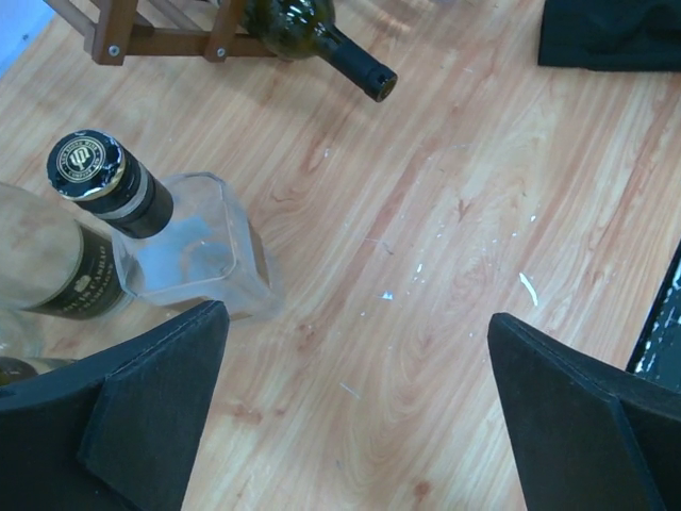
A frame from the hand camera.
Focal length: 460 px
Question: Are you pointing at the green wine bottle at column 292, row 23 closely enough that the miss is under 4 centimetres? Reply YES or NO.
Answer: NO

Question: Relative to the hand, does the labelled bottle at column 192, row 256 fall on the left or right?
Answer: left

Question: Moving forward 52 centimetres along where it's aimed, does the hand stay short of the green wine bottle at column 292, row 23? Reply YES or NO.
Answer: NO

Question: How far forward until the jaws are level with the labelled bottle at column 192, row 256 (centimetres)? Digits only.
Answer: 7.4

